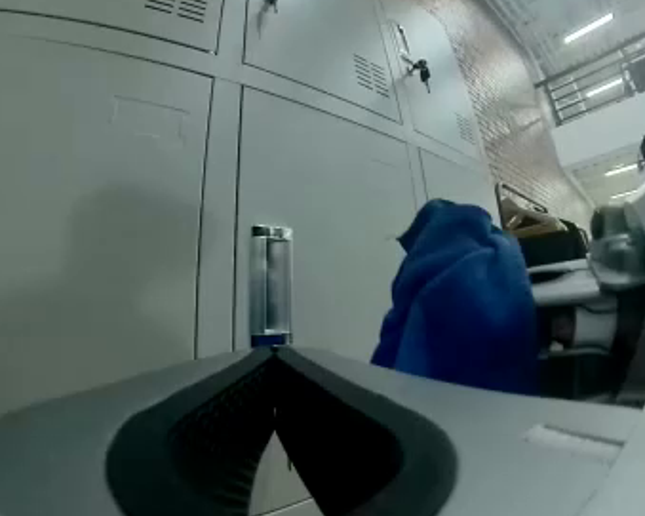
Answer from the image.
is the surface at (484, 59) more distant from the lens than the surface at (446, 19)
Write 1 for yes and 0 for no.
1

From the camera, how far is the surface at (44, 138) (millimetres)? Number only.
141

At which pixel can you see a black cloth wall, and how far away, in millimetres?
not in this picture

